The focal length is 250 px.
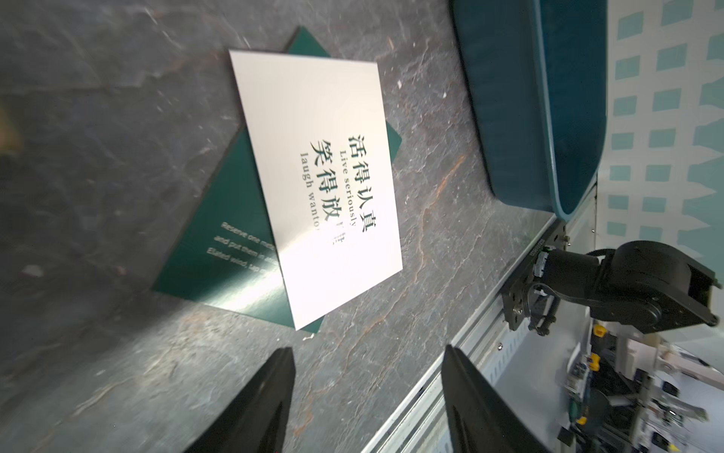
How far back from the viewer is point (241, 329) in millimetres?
136

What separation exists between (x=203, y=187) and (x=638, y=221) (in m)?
0.745

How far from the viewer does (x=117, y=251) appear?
0.103 m

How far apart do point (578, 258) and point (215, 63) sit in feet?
1.388

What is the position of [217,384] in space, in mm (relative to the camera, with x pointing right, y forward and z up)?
(-77, 131, -80)

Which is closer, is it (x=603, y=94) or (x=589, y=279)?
(x=603, y=94)

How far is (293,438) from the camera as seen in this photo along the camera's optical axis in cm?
16.3

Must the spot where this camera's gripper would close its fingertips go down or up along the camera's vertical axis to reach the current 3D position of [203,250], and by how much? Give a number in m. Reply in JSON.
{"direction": "up", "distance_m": 0.036}

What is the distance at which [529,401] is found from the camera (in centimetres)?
42.4

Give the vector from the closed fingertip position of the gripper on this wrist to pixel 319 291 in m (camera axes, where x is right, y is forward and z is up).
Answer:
(-0.029, 0.066, 0.008)

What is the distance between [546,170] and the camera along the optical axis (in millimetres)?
211

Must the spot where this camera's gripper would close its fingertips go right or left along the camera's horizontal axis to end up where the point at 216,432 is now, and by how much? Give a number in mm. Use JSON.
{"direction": "left", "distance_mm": 35}

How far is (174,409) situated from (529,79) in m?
0.285

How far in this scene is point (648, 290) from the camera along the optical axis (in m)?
0.259

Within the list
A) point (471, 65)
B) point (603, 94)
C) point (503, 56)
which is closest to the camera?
point (503, 56)

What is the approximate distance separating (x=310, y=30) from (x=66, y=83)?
106mm

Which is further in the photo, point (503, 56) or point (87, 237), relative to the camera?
point (503, 56)

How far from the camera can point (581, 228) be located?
1.611 feet

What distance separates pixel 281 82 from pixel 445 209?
165 mm

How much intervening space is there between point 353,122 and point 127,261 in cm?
13.2

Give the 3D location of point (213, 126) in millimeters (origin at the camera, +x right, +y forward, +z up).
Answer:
(-71, 118, 41)

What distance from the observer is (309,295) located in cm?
15.7

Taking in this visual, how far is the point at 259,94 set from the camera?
128 mm

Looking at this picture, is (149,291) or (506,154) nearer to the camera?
(149,291)

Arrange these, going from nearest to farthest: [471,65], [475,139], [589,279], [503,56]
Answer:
[503,56] → [471,65] → [475,139] → [589,279]

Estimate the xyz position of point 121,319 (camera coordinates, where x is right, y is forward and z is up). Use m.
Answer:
(-0.103, 0.106, -0.040)

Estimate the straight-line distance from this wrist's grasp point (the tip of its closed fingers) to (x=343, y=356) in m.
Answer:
0.095
